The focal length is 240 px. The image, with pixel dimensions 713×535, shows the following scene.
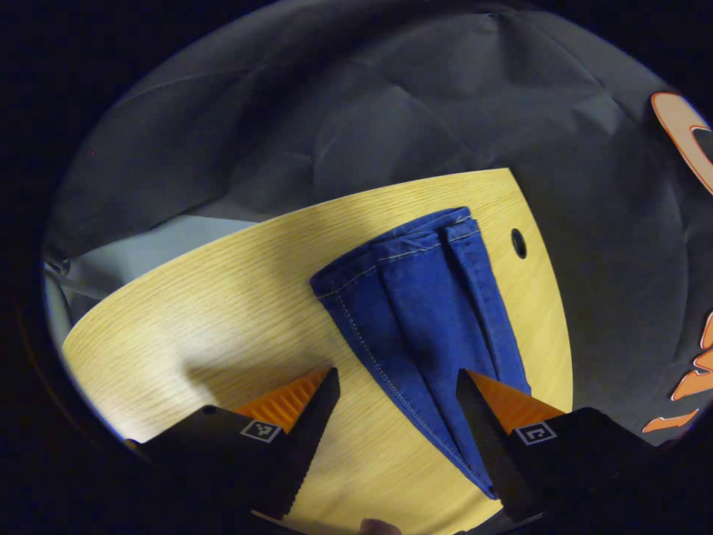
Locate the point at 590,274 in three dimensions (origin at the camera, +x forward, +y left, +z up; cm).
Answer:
(29.8, -45.3, -1.2)

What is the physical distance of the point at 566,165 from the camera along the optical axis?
10.19 inches

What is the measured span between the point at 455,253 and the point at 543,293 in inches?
10.93

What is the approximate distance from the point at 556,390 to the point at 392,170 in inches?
25.87

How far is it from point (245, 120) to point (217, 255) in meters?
0.359

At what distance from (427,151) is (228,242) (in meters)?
0.414

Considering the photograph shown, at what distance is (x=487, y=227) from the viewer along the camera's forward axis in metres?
0.268

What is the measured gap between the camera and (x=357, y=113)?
0.356 metres

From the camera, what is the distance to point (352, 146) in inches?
16.95

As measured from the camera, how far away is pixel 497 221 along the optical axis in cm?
28.8

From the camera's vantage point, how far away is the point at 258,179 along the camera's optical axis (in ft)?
1.772

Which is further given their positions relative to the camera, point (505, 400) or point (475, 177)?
point (475, 177)

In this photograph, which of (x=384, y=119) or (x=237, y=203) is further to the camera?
(x=237, y=203)

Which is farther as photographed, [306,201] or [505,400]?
[306,201]

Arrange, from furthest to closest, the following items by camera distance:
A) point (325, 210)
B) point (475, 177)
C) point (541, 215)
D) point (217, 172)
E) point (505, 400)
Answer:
point (217, 172) > point (541, 215) > point (475, 177) > point (325, 210) > point (505, 400)

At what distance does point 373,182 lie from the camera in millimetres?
505

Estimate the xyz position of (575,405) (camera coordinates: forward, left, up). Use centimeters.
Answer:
(36.2, -64.2, -49.3)

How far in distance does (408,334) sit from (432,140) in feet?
1.318

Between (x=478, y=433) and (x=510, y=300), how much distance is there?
23.0 centimetres

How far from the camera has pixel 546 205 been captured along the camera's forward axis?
0.337 metres

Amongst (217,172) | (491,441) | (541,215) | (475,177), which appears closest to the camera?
(491,441)

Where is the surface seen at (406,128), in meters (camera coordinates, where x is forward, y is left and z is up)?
(0.367, -0.079, 0.295)

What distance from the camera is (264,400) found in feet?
0.315
